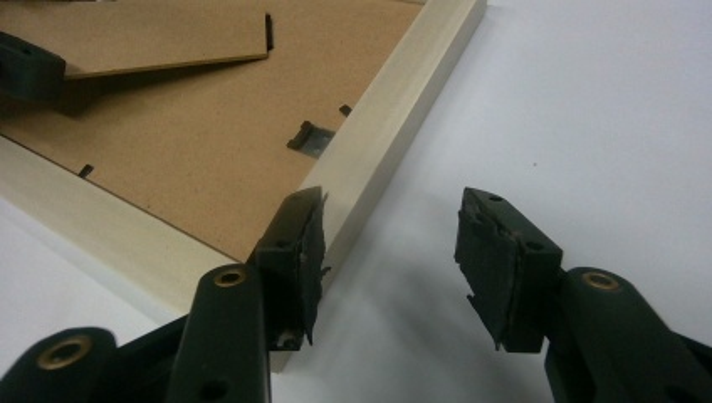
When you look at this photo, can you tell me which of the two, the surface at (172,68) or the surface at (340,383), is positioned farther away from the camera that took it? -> surface at (172,68)
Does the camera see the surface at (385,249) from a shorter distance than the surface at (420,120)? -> yep
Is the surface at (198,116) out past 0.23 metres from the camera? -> nope
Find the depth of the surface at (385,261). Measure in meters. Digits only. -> 0.134
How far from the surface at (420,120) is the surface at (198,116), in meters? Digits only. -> 0.100
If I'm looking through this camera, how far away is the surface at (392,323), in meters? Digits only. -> 0.122
